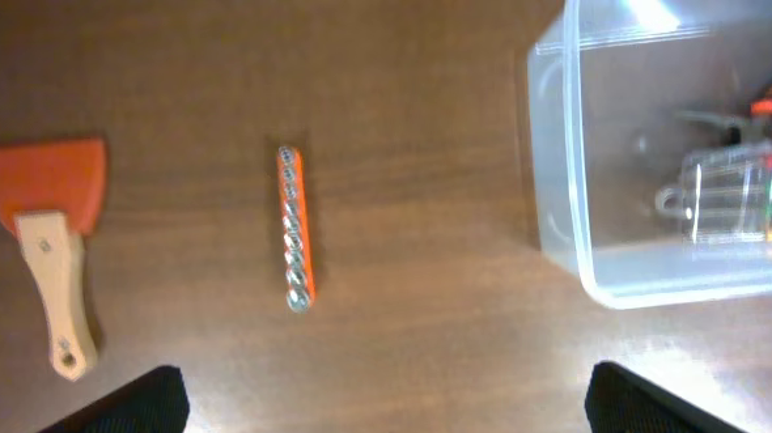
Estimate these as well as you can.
Q: Tool tip moves 90 mm along its heading. Still short of the beige handle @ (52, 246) afterwards?
A: yes
Q: Project the fingertip-to-orange scraper vector onto the approach axis: how long is it?
A: In the pointing direction, the distance still to close between the jaws and the orange scraper is 228 mm.
Q: On which side, left or right, of the fingers is the beige handle?
A: The lateral correction needed for the beige handle is to the left.
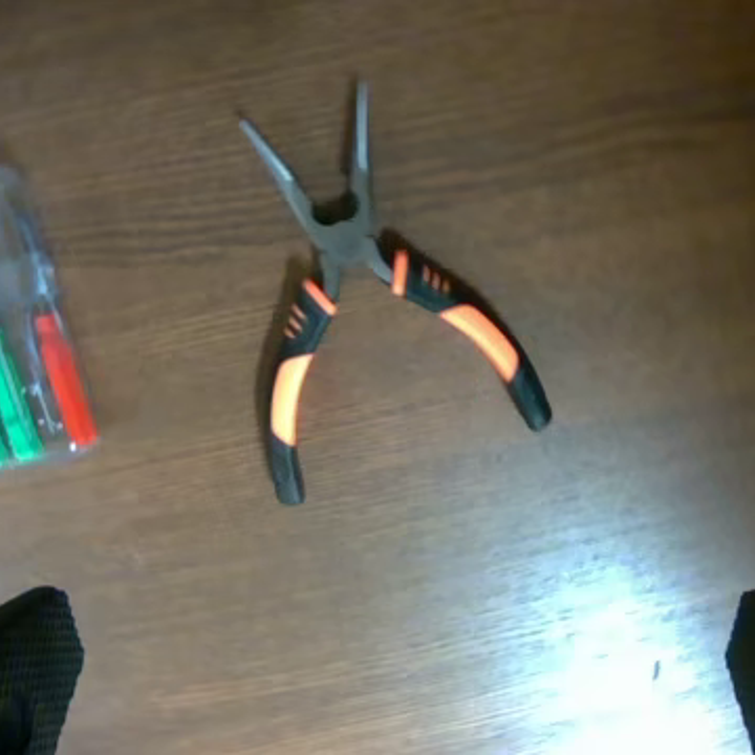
Q: Tool tip moves 100 mm along its heading. Still short of the pliers afterwards?
A: yes
Q: On which side, left or right, of the fingers is the pliers?
A: The lateral correction needed for the pliers is to the left.
